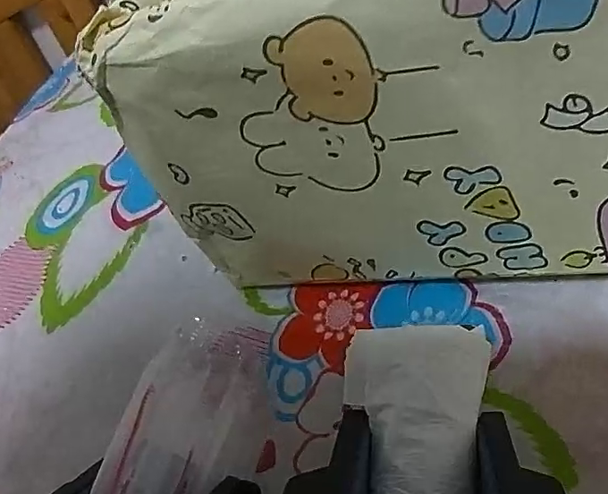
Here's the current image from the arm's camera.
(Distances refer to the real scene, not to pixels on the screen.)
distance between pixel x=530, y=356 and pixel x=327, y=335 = 59 mm
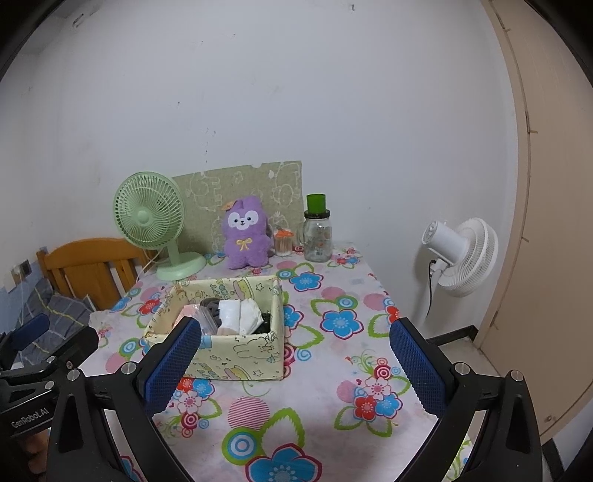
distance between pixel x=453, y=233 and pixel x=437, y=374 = 733 mm
